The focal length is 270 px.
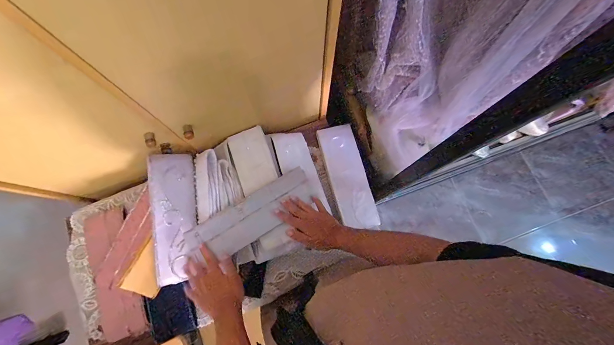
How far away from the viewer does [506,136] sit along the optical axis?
1.032 ft

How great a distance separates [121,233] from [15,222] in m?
0.539

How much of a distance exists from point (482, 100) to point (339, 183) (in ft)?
1.146

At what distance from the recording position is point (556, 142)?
263mm

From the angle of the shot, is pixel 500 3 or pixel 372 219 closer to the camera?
pixel 500 3

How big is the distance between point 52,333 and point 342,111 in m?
1.152

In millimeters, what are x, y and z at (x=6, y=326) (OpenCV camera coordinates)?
(-878, 449, 773)

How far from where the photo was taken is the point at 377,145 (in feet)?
2.382

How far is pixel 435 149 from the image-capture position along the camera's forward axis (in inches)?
17.24

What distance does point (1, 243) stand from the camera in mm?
821

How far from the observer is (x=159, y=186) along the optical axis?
599mm

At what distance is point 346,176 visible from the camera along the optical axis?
0.687m

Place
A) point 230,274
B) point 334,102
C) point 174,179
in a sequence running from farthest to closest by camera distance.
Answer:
point 334,102, point 174,179, point 230,274

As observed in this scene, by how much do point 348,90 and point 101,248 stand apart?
738mm

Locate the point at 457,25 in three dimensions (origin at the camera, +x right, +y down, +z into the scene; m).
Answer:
(0.253, -0.247, 0.446)

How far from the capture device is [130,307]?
0.620 meters

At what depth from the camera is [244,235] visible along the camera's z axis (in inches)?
23.56

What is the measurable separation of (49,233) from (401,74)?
1.251 metres

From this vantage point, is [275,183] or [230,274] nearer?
[230,274]

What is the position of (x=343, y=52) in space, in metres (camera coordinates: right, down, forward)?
(0.087, -0.288, 0.638)

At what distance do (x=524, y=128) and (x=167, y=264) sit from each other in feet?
2.215

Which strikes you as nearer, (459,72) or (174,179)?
(459,72)

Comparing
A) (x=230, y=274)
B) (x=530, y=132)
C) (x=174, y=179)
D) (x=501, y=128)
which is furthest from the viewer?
(x=174, y=179)
